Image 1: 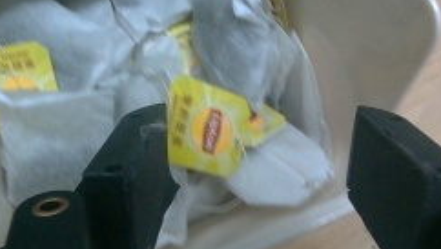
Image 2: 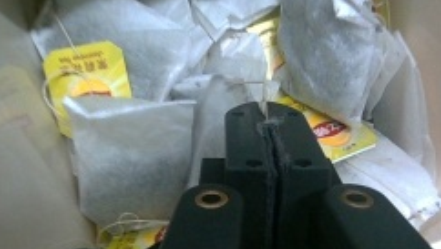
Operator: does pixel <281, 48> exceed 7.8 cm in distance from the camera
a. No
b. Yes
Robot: b
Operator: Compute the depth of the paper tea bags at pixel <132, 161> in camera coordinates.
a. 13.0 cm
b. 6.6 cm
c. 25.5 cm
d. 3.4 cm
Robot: a
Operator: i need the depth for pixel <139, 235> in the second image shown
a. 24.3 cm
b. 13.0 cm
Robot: b
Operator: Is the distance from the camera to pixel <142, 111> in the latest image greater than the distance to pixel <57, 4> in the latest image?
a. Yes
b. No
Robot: b
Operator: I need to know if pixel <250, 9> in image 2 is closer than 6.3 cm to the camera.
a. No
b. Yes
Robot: a
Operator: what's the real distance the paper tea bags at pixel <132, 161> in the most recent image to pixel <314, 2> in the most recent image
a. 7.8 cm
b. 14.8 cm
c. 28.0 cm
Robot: a
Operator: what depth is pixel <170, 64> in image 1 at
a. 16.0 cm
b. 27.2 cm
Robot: a
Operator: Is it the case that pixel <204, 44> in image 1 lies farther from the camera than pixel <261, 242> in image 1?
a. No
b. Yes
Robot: a
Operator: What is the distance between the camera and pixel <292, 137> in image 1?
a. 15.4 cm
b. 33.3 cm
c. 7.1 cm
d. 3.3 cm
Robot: a
